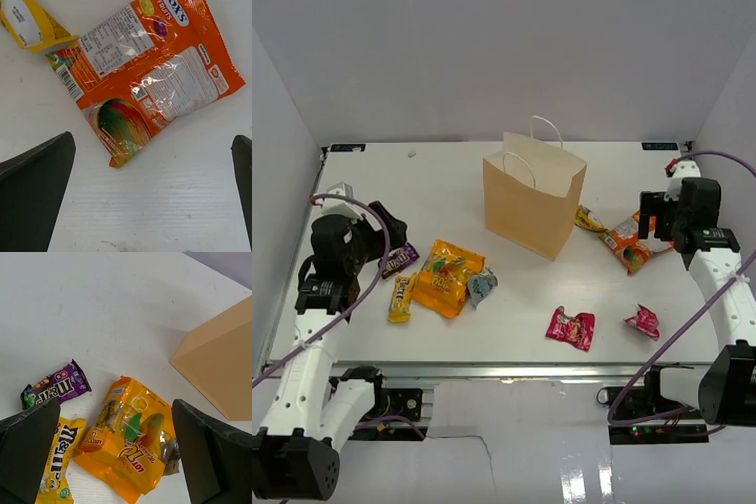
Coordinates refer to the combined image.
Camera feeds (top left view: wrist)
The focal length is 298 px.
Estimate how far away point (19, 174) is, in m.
0.09
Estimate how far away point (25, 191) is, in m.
0.10
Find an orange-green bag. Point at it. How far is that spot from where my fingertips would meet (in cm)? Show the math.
Where the fingertips would meet: pixel (152, 141), depth: about 14.9 cm
Orange-green bag: pixel (150, 78), depth: about 27.6 cm
Forward = object depth - fingertip depth = 27.6 - 14.9 = 12.7 cm
Right of the fingertips: about -0.8 cm
Down from the fingertips: about -4.5 cm
Straight-line distance = sqrt(forward^2 + right^2 + down^2) = sqrt(12.7^2 + (-0.8)^2 + (-4.5)^2) = 13.5 cm
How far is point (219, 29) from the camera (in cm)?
31.9
